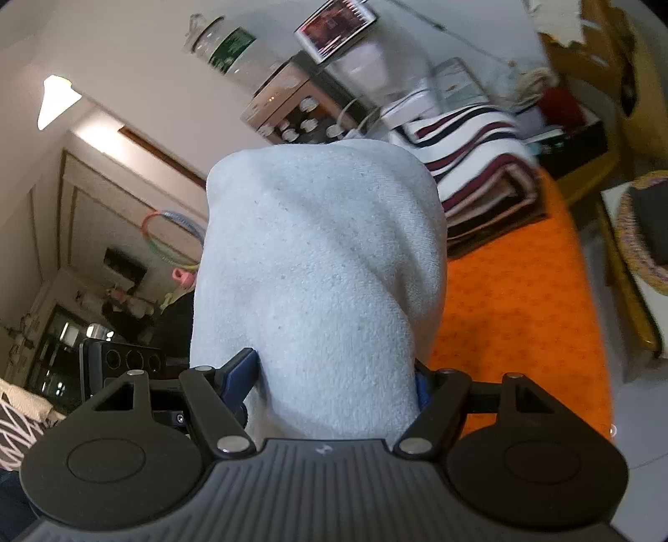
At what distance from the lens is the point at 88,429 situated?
0.160 ft

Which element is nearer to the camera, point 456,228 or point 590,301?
point 590,301

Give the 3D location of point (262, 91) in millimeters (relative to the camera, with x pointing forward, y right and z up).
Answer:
(827, -207, 596)

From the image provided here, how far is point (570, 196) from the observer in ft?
2.12

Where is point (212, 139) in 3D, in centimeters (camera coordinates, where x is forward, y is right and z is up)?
(123.1, -52.5, 64.8)

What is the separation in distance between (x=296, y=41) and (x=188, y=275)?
121.41 inches

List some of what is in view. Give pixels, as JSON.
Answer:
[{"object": "woven basket", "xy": [643, 234]}]

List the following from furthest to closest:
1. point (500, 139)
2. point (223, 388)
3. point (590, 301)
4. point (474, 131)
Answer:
point (474, 131) → point (500, 139) → point (590, 301) → point (223, 388)

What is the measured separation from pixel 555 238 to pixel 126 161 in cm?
325.7

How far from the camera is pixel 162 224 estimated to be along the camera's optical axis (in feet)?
9.88

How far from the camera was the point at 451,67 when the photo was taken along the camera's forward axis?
764mm

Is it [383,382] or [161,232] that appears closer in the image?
[383,382]

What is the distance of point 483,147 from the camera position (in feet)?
1.04

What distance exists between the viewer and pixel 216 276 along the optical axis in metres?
0.13

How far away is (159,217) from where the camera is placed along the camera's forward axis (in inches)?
114.47

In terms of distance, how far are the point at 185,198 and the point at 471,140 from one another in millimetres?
2981

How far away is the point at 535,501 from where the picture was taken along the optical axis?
0.115ft

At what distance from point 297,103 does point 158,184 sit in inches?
93.01
